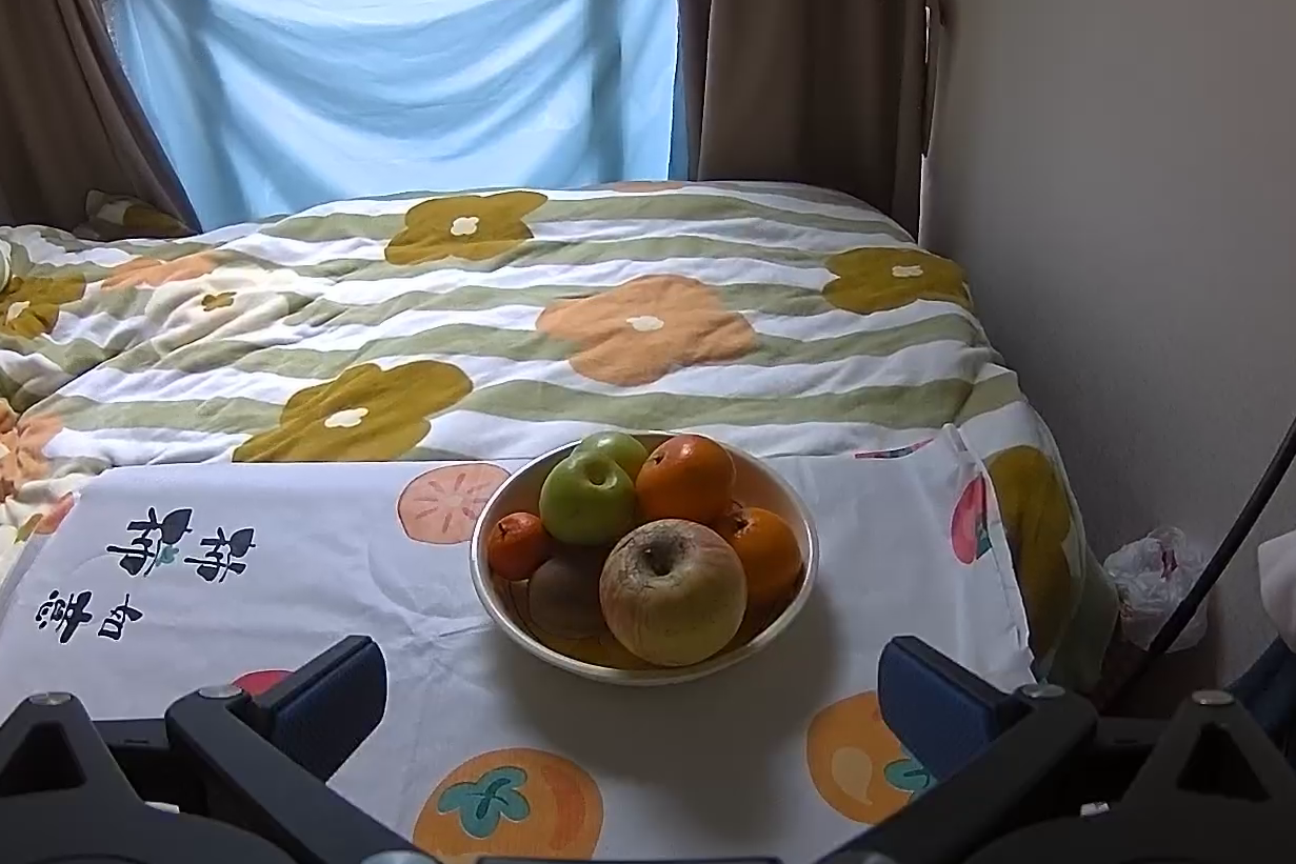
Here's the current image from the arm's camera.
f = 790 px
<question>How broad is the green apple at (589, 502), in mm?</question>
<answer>54 millimeters</answer>
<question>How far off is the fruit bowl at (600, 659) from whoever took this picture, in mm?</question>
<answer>409 millimeters</answer>
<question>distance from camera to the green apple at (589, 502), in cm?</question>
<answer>42.7 centimeters</answer>
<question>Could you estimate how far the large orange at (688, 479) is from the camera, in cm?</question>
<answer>42.7 centimeters</answer>
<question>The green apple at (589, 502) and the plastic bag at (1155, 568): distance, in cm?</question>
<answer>75.3 centimeters</answer>
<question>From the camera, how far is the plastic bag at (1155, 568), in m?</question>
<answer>0.780 meters</answer>
